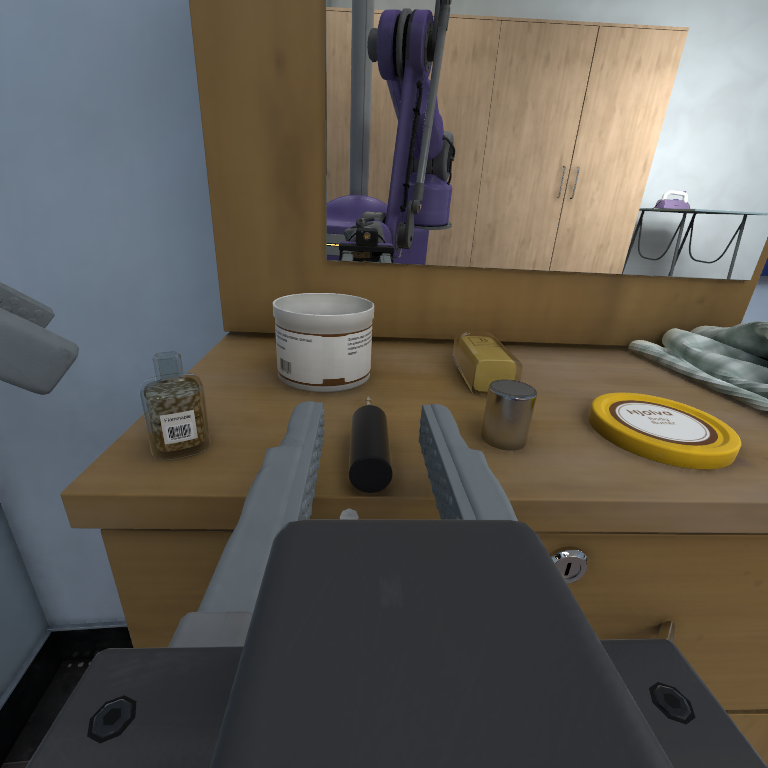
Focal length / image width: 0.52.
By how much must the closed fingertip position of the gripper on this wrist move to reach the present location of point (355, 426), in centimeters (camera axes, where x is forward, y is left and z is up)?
(2.1, 0.8, -0.4)

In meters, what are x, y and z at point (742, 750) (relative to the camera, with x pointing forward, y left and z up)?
(0.047, -0.041, -0.042)

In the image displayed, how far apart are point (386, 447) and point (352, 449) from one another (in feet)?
0.05

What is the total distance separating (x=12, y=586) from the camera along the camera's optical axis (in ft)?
2.31

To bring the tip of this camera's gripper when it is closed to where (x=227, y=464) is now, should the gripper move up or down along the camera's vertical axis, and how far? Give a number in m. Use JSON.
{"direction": "down", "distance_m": 0.020}

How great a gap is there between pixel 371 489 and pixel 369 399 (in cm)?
6.7

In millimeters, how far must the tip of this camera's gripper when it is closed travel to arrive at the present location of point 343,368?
88

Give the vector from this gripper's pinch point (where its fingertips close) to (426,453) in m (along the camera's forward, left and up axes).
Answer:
(-0.019, -0.020, -0.010)

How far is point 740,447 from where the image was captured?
0.22 metres

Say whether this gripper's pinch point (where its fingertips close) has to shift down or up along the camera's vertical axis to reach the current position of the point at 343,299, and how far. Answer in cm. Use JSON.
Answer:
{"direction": "up", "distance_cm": 7.5}

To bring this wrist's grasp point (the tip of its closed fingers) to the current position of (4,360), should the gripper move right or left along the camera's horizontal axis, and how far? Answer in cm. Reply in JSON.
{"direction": "left", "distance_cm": 10.1}

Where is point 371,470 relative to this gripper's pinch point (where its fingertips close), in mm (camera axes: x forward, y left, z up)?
(-5, 0, -19)

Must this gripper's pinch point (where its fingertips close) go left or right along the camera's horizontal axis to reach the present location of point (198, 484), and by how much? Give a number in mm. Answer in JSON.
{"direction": "left", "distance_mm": 71}

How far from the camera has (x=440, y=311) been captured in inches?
13.67

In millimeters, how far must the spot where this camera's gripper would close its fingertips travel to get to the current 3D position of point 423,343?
200

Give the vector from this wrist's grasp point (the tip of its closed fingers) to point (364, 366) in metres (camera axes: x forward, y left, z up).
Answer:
(0.095, 0.008, 0.027)

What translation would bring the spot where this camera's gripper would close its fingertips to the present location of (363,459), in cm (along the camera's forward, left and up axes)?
(-0.7, 0.3, -1.4)

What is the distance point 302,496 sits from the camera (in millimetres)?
106

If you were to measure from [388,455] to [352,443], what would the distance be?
1.8 cm

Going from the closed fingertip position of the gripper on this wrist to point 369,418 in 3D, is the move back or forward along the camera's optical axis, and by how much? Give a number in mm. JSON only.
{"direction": "forward", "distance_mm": 22}
